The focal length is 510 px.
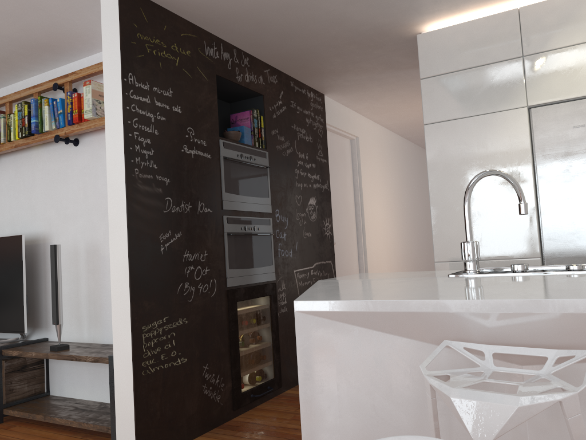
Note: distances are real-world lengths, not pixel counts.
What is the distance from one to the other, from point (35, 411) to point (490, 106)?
11.6ft

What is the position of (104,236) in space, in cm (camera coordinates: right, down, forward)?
(-130, 11, 349)

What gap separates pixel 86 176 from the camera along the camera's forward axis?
142 inches

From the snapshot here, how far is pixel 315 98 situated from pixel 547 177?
2.26 meters

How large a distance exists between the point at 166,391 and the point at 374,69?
2963 mm

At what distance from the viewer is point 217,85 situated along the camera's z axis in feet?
11.8

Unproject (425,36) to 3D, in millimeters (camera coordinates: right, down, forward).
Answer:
(887, -1224, 3396)

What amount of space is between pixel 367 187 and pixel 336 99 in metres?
1.09

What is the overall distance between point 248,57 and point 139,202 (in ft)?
5.22

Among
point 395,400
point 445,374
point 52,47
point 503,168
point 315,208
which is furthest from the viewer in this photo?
point 315,208

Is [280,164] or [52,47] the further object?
[280,164]

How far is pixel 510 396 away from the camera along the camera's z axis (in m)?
1.06

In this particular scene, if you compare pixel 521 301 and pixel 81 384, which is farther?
pixel 81 384

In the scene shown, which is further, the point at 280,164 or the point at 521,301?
the point at 280,164

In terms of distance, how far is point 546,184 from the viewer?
3.02 metres

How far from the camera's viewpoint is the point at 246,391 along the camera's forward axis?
3346 millimetres

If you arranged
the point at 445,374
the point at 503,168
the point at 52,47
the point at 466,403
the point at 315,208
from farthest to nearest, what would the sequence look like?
the point at 315,208 > the point at 52,47 > the point at 503,168 > the point at 445,374 > the point at 466,403

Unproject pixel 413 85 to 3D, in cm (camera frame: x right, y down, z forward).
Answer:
(112, -125, 470)

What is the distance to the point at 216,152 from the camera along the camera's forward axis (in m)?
3.30

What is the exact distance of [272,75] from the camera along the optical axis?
4011mm

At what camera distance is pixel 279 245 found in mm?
3885

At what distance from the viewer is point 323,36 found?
3.53 m

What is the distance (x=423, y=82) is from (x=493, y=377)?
2.41 m
